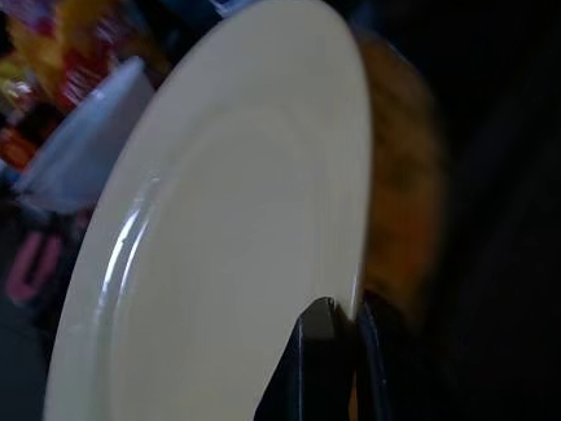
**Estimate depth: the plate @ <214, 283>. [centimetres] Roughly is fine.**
Approximately 18 cm.

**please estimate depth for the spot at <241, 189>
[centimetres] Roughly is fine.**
Maybe 19 cm.

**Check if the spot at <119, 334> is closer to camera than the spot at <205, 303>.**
no

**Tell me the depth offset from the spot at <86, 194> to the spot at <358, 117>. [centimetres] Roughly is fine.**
-30 cm, approximately.

